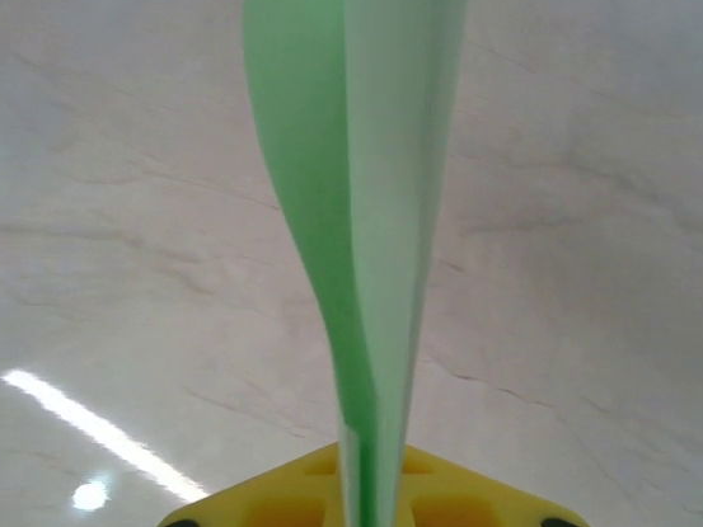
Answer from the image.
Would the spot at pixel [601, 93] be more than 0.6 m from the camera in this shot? no
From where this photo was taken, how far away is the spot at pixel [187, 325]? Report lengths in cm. 24.5 cm
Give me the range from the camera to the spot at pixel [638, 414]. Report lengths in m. 0.245 m
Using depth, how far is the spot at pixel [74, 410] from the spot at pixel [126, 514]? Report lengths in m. 0.056 m
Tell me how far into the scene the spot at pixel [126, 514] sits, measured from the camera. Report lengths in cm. 23.6 cm
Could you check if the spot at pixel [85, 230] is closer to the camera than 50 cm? yes
